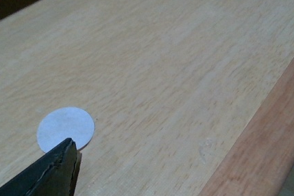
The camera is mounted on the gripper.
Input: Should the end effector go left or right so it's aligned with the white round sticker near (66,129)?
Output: Left
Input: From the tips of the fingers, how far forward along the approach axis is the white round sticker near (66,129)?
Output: 1.6cm
